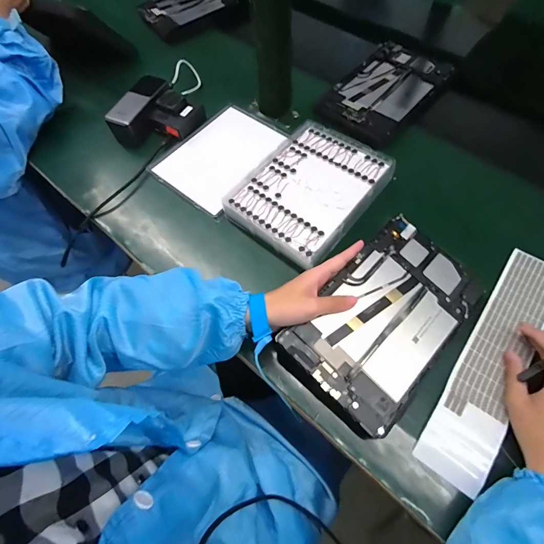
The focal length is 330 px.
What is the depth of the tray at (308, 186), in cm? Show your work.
Endpoints: (349, 139), (263, 241)
Actual size ≈ 20.2 cm
Apparent size = sqrt((349 - 263)^2 + (241 - 139)^2) = 133 px
Depth = focal length * actual size / apparent size = 330 * 20.2 / 133 = 50.1 cm
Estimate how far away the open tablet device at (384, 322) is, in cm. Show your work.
Endpoints: (453, 257), (320, 401)
Actual size ≈ 23.3 cm
Apparent size = sqrt((453 - 320)^2 + (401 - 257)^2) = 196 px
Depth = focal length * actual size / apparent size = 330 * 23.3 / 196 = 39.2 cm
